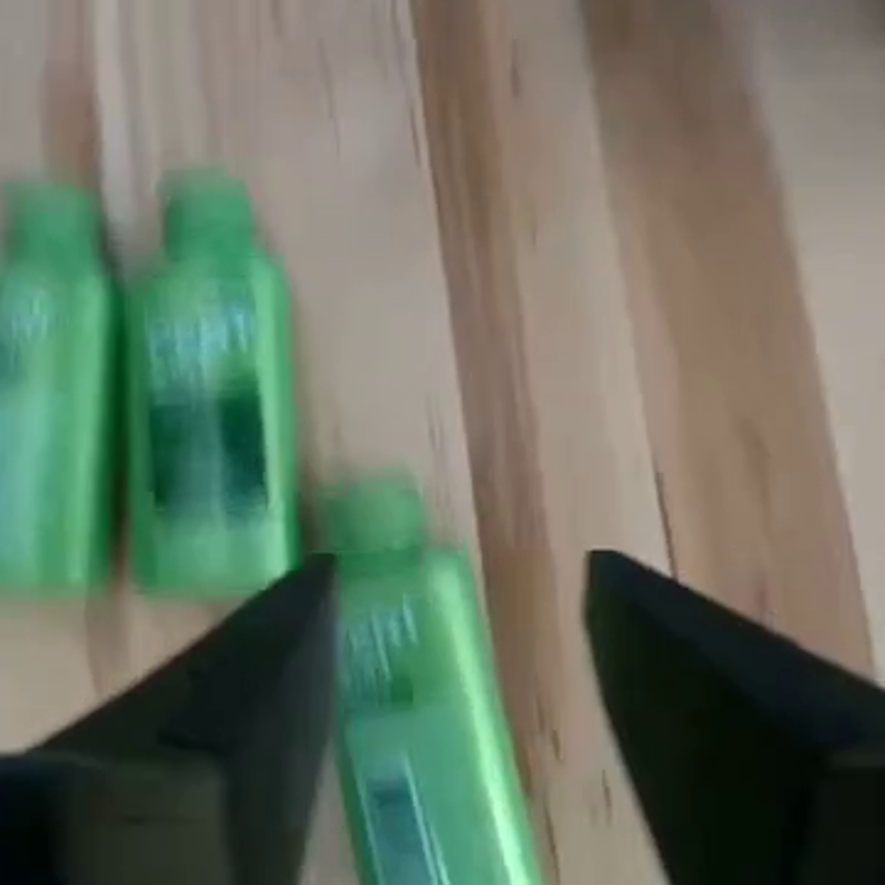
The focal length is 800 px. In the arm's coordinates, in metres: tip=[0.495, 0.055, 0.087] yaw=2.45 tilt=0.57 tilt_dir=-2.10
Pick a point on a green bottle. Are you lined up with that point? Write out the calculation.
Green bottle: pixel (30, 512)
Spot straight below the gripper: (482, 588)
Error right in the picture: about -0.099 m
Error up in the picture: about 0.016 m
Picture right, in the arm's axes = (cos(yaw), sin(yaw)) = (cos(2.45), sin(2.45)) = (-0.770, 0.638)
Picture up, in the arm's axes = (-sin(yaw), cos(yaw)) = (-0.638, -0.770)
Move = error right * picture right + error up * picture up = -0.099 * (-0.770, 0.638) + 0.016 * (-0.638, -0.770) = (0.066, -0.075) m
New position = tip + move = (0.495, 0.055) + (0.066, -0.075) = (0.561, -0.020) m
Length of the move = sqrt(0.066^2 + (-0.075)^2) = 0.100 m
Lined up (within 0.02 m)? 0.100 >= 0.02, so no
